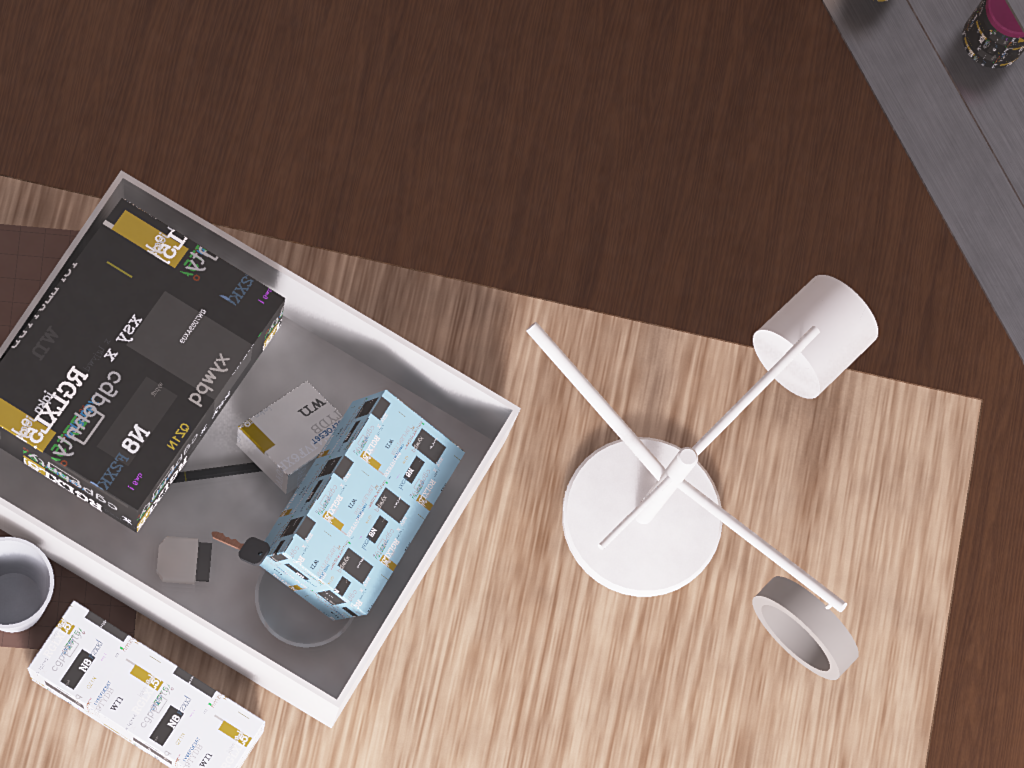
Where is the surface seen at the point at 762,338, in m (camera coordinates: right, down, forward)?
(0.217, -0.039, 2.268)

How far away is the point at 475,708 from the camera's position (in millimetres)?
2286

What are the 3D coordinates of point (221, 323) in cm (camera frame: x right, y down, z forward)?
(-24.4, -5.1, 219.7)

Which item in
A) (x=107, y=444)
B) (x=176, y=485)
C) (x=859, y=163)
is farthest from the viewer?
(x=859, y=163)

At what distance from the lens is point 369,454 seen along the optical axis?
2216 millimetres

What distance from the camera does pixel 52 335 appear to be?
85.53 inches

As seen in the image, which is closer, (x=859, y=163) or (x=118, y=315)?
(x=118, y=315)

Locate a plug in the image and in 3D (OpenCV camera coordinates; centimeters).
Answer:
(184, 560), at (-28.5, 15.3, 227.5)

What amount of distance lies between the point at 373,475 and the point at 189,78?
1.293 m

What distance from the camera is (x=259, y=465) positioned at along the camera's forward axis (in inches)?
89.97

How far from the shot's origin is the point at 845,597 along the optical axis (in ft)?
7.716

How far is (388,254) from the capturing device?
131.89 inches

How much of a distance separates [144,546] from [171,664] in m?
0.132

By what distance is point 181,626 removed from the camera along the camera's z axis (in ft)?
7.268

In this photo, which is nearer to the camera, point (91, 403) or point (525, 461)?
point (91, 403)

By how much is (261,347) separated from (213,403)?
0.287ft

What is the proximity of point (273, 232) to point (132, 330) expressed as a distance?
1165 mm

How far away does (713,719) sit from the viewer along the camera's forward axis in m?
2.308
